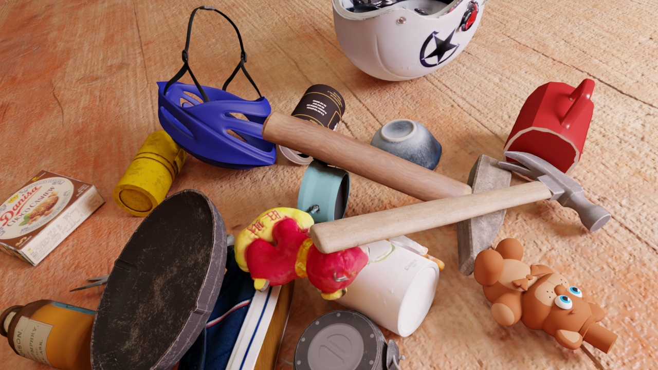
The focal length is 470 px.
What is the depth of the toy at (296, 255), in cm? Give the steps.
Edge pixels: (234, 254), (368, 255)
True size ≈ 12.9 cm
Apparent size = √((368 - 234)² + (255 - 254)²) = 134 px
Depth = focal length × true size / apparent size = 470 × 12.9 / 134 = 45.2 cm
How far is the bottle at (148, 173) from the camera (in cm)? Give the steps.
Edge pixels: (172, 139), (126, 212)
True size ≈ 13.8 cm
Apparent size = √((172 - 126)² + (212 - 139)²) = 86 px
Depth = focal length × true size / apparent size = 470 × 13.8 / 86 = 75.4 cm
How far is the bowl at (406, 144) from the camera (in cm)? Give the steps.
Edge pixels: (375, 131), (440, 158)
True size ≈ 9.8 cm
Apparent size = √((440 - 375)² + (158 - 131)²) = 70 px
Depth = focal length × true size / apparent size = 470 × 9.8 / 70 = 65.8 cm
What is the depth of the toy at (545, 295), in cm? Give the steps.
Edge pixels: (479, 252), (606, 352)
True size ≈ 15.1 cm
Apparent size = √((606 - 479)² + (352 - 252)²) = 162 px
Depth = focal length × true size / apparent size = 470 × 15.1 / 162 = 43.8 cm
